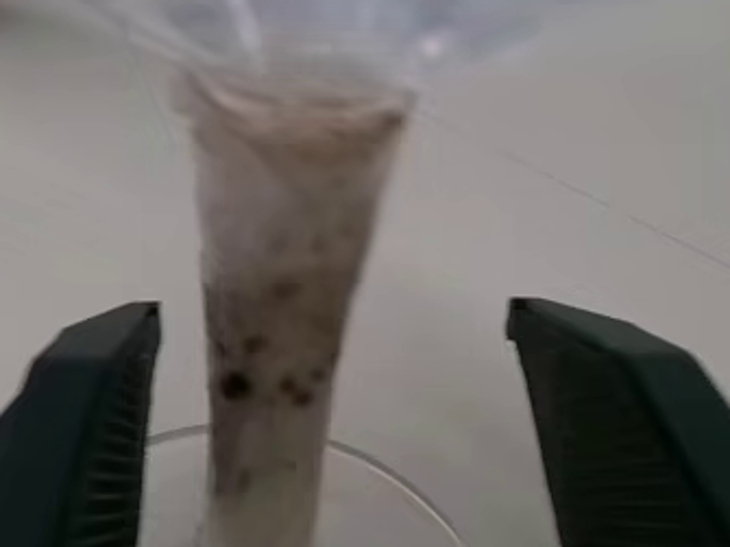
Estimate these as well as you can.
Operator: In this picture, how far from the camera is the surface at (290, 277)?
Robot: 7.3 cm
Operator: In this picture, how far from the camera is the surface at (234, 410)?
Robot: 8.2 cm
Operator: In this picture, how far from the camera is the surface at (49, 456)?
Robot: 6.4 cm
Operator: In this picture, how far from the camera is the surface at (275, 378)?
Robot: 7.9 cm
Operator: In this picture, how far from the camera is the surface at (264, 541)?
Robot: 9.8 cm
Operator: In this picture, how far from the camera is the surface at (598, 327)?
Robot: 8.9 cm
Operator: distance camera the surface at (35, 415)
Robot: 6.8 cm
